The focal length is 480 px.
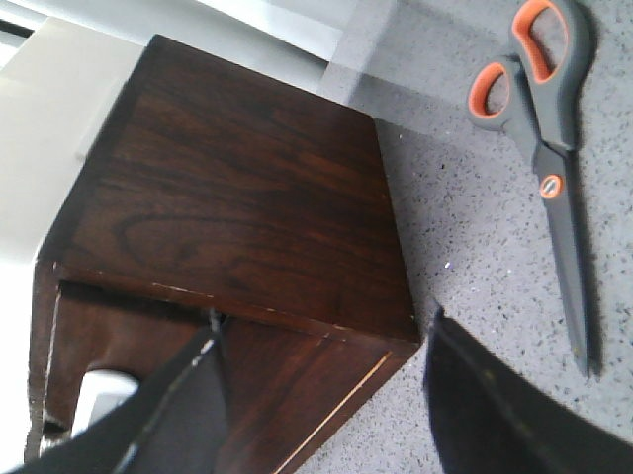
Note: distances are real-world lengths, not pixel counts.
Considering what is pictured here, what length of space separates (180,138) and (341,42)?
384 millimetres

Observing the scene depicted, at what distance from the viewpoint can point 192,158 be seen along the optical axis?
12.18 inches

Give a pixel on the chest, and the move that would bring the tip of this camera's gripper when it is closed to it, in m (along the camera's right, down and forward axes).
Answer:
(238, 197), offset (-0.051, -0.050, 0.184)

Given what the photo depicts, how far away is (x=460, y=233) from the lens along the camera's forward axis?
0.269 meters

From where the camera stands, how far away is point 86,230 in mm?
246

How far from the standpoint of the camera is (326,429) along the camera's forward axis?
35.0 cm

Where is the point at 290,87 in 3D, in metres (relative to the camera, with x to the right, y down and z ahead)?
(-0.025, -0.118, 0.411)

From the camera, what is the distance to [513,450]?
63 millimetres

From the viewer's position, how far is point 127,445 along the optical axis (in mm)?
70

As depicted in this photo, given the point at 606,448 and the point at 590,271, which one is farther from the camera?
the point at 590,271

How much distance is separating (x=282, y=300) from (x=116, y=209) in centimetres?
10.2

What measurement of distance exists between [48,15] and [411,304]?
24.36 inches

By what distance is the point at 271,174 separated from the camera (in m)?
0.328

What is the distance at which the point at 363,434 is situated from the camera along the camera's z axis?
1.037 feet

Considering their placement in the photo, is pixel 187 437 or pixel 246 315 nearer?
pixel 187 437

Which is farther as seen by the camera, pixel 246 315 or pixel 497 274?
pixel 246 315

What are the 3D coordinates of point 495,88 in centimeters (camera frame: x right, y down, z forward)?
(9.7, -7.7, 27.2)

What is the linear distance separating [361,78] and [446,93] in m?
0.202
